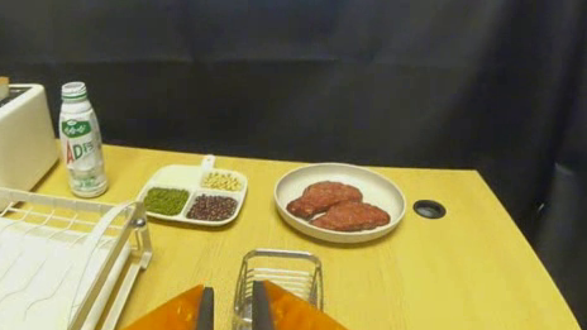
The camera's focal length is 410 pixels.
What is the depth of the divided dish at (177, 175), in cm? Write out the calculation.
Actual size ~ 16.3 cm
Opposite edges: (144, 185), (246, 196)
Size in pixels = sqrt((246 - 144)**2 + (196 - 185)**2) = 103 px
Distance = focal length * actual size / size in pixels = 410 * 16.3 / 103 = 64.9 cm
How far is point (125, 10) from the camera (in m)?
0.76
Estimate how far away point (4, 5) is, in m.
0.76
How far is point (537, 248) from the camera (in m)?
0.75
